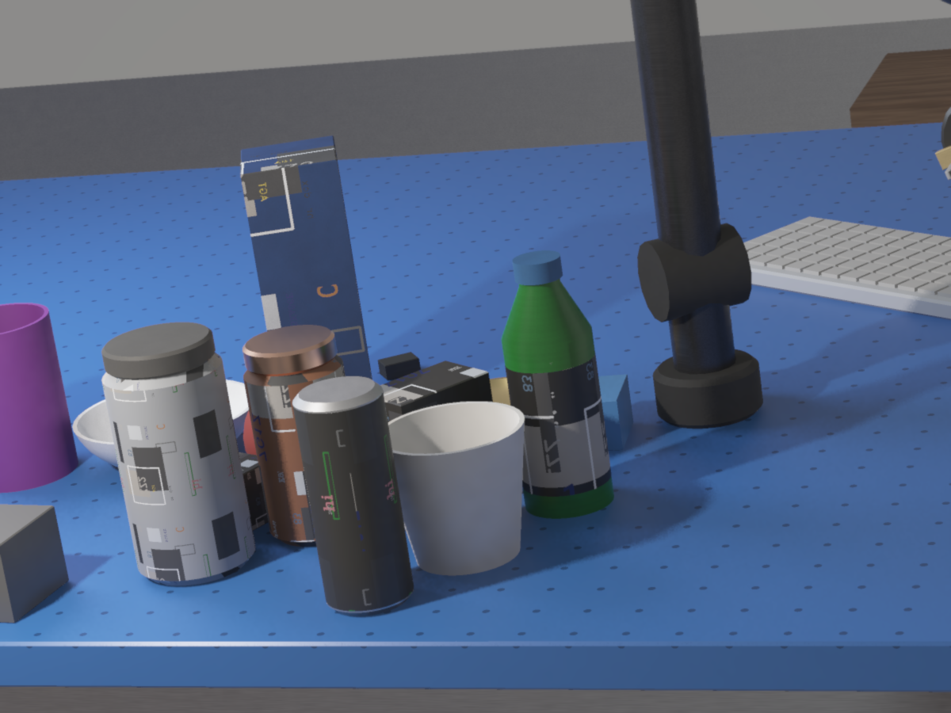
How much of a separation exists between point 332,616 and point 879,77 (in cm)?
176.4

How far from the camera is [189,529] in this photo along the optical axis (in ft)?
5.429

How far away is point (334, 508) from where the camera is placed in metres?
1.565

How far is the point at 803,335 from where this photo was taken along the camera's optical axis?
77.53 inches

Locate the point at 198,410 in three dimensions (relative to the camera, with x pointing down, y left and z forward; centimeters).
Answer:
(3.3, 16.8, 163.9)

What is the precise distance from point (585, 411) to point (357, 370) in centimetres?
26.3

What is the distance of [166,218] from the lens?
2.569 m

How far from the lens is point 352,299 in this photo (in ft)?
6.148

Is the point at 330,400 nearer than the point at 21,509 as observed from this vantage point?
Yes

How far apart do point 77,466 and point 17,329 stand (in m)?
0.118

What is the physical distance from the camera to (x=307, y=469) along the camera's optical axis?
1570 millimetres

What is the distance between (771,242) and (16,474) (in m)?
0.641

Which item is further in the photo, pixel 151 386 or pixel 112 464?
pixel 112 464

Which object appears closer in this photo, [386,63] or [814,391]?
[814,391]

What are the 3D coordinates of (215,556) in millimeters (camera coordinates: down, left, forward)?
(123, 160, 1665)

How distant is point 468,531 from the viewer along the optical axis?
5.293 feet

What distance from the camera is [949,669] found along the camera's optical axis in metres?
1.448
